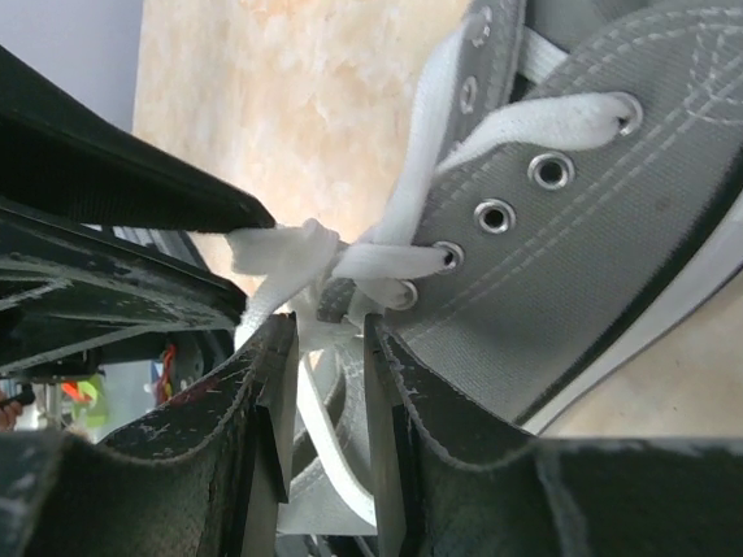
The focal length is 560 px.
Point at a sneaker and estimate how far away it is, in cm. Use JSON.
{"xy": [652, 95], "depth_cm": 10.4}
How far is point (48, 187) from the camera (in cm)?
12.1
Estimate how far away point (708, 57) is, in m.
0.098
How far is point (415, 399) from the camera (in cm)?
8.8
